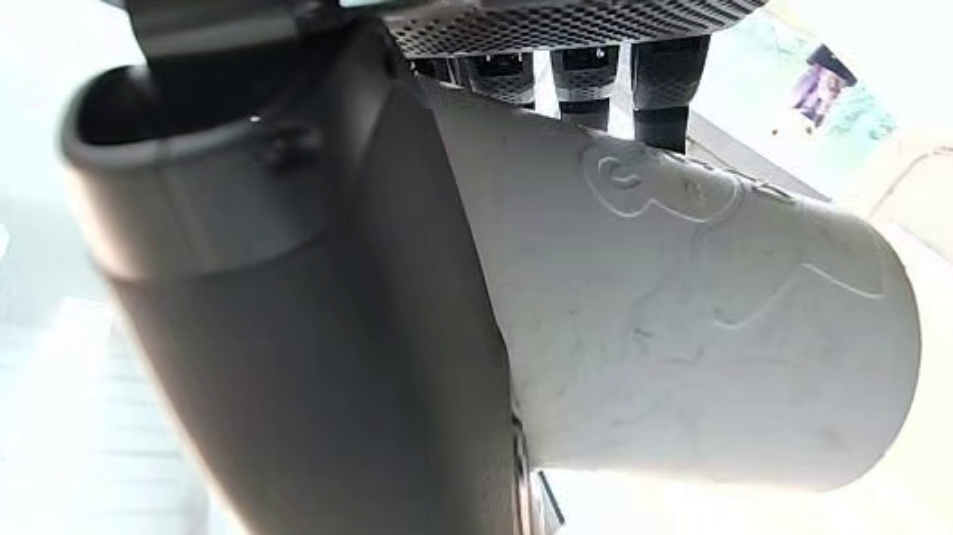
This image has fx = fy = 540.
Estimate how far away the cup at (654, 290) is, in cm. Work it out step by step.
Actual span ≈ 4.8 cm
Opposite edges: (601, 469), (693, 161)
Span in the image = sqrt((693 - 601)^2 + (469 - 161)^2) = 321 px
Distance from the camera = focal length * actual span / span in the image = 540 * 4.8 / 321 = 8.1 cm
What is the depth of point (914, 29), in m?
0.537
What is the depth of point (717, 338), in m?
0.077
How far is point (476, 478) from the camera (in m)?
0.064
